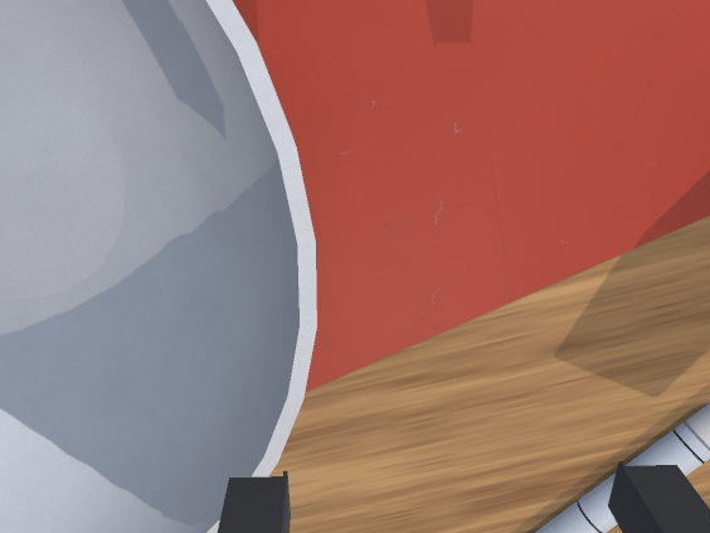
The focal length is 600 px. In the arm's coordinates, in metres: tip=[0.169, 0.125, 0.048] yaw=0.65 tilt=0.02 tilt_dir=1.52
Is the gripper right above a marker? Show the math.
Marker: pixel (594, 512)
Going straight down, the gripper lands at: (390, 259)
Error right in the picture ≈ 0.076 m
Error up in the picture ≈ -0.095 m
Picture right, in the arm's axes = (cos(yaw), sin(yaw)) = (cos(0.65), sin(0.65)) = (0.796, 0.605)
Picture up, in the arm's axes = (-sin(yaw), cos(yaw)) = (-0.605, 0.796)
Move = error right × picture right + error up × picture up = 0.076 × (0.796, 0.605) + (-0.095) × (-0.605, 0.796) = (0.118, -0.030) m
Goal = tip + move = (0.169, 0.125) + (0.118, -0.030) = (0.287, 0.095) m
Length of the move = √(0.118² + (-0.030)²) = 0.122 m
Lined up (within 0.02 m)? 0.122 ≥ 0.02, so no
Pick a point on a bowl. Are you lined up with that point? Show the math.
Bowl: pixel (53, 294)
Going straight down, the gripper lands at: (390, 259)
Error right in the picture ≈ -0.098 m
Error up in the picture ≈ -0.007 m
Picture right, in the arm's axes = (cos(yaw), sin(yaw)) = (cos(0.65), sin(0.65)) = (0.796, 0.605)
Picture up, in the arm's axes = (-sin(yaw), cos(yaw)) = (-0.605, 0.796)
Move = error right × picture right + error up × picture up = -0.098 × (0.796, 0.605) + (-0.007) × (-0.605, 0.796) = (-0.074, -0.065) m
Goal = tip + move = (0.169, 0.125) + (-0.074, -0.065) = (0.095, 0.060) m
Length of the move = √((-0.074)² + (-0.065)²) = 0.098 m
Lined up (within 0.02 m)? 0.098 ≥ 0.02, so no
